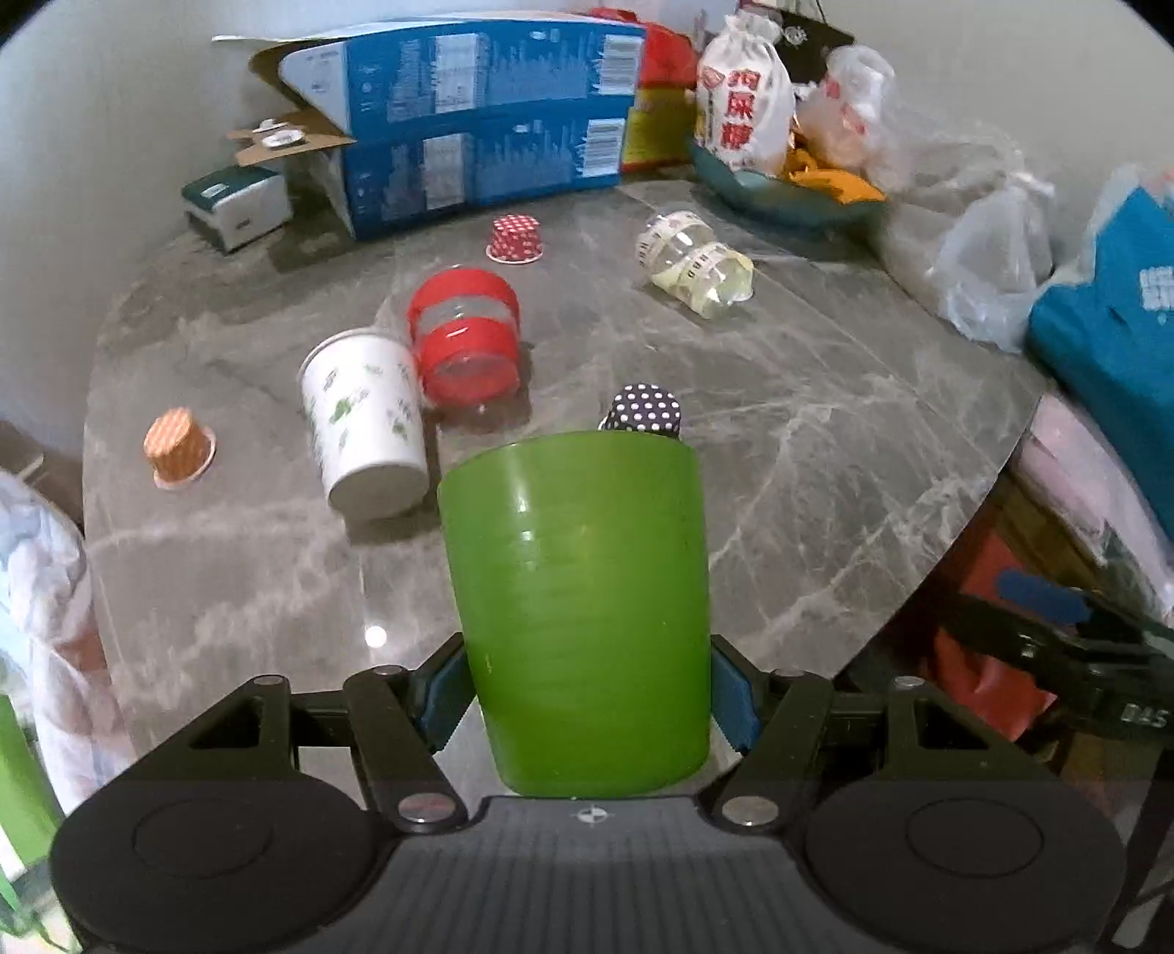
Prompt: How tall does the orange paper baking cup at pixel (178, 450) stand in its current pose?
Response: 2.8cm

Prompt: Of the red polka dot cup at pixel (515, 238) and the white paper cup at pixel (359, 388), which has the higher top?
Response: the white paper cup

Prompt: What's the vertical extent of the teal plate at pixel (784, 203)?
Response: 6.0cm

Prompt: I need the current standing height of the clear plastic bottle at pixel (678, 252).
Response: 6.2cm

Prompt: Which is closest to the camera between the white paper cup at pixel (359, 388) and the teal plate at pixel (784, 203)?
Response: the white paper cup

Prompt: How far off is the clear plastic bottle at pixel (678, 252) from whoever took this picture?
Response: 35.9cm

